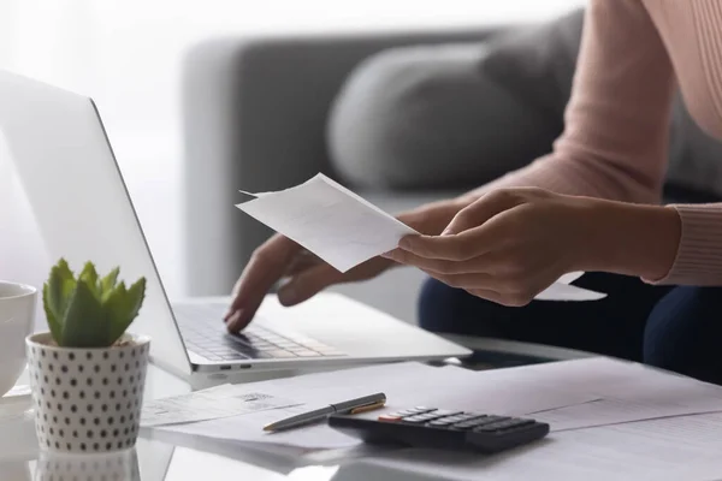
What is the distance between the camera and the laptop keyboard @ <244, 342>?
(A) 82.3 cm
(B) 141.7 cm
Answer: B
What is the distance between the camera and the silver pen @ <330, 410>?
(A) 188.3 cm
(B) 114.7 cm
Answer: B
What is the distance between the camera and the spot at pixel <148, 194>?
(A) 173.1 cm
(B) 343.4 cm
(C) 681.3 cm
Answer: B
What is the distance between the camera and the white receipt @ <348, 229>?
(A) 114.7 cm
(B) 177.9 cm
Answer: A
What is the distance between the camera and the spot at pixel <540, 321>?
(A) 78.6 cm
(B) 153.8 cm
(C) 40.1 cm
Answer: B
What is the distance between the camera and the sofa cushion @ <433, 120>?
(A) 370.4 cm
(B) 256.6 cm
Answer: B
